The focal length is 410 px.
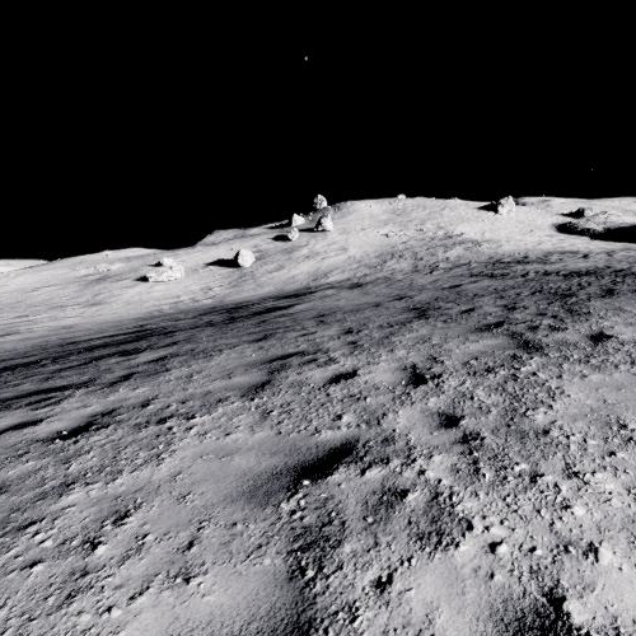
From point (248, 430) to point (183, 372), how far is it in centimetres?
334

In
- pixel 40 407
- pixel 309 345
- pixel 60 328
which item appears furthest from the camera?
pixel 60 328

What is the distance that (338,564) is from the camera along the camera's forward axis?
2.23 meters

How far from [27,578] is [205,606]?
1185 millimetres

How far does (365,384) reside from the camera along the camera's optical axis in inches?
206

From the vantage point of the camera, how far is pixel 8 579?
2.39 meters

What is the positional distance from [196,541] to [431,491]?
5.30 feet

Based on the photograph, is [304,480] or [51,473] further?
[51,473]

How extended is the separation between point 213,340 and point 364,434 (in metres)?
7.71

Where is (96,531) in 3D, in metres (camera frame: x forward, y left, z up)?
(2.75, 1.51, -1.46)

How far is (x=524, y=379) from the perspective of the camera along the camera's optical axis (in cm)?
477

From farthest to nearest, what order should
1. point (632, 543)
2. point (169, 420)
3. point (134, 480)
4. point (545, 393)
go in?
1. point (169, 420)
2. point (545, 393)
3. point (134, 480)
4. point (632, 543)

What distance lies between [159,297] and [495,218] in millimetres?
56448

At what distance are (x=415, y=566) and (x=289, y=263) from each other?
46495 millimetres

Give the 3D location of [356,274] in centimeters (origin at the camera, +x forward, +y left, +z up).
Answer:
(3876, -375, 404)

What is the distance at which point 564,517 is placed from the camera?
7.90 ft

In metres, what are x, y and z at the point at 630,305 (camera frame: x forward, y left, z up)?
(8.18, -6.45, 0.23)

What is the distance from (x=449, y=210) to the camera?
75.9m

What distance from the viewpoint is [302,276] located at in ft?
137

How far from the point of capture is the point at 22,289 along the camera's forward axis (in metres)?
44.1

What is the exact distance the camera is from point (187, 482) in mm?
3243

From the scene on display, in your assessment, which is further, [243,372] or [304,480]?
[243,372]

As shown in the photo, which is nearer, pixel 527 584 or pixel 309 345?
pixel 527 584
